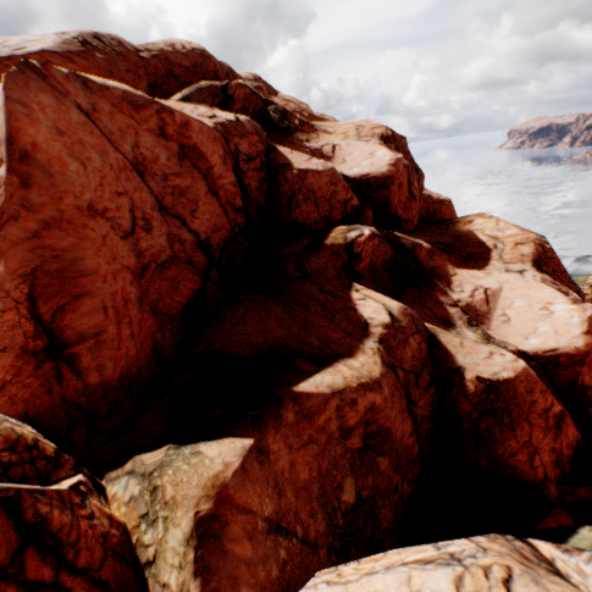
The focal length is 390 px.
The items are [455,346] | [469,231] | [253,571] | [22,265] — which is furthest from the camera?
[469,231]

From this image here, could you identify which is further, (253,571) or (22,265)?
(22,265)

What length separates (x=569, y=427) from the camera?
19.3 metres

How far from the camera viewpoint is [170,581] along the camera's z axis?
7.26 metres

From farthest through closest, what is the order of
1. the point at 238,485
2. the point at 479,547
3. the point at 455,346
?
1. the point at 455,346
2. the point at 238,485
3. the point at 479,547

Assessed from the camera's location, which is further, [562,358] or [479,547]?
[562,358]

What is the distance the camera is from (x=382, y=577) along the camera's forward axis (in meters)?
6.10

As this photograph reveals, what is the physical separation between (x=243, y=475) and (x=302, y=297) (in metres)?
10.4

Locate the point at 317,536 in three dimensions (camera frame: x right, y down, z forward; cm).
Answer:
(58, 615, 983)

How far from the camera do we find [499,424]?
1684 centimetres

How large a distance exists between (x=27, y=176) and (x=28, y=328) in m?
4.55

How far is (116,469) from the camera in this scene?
1000cm

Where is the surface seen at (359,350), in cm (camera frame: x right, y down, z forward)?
(254, 219, 1536)

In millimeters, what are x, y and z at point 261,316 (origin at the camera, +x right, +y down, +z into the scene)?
(-1418, 895, 16544)

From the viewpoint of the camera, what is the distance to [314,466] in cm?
1099

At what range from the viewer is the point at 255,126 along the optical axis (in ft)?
82.7

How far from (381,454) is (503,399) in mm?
7134

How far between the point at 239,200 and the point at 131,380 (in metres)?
13.3

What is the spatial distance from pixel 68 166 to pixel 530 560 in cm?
1620

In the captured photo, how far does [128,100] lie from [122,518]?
666 inches

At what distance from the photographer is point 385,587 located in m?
5.90

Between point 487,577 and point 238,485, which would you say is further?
point 238,485

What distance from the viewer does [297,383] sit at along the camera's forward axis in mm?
11767
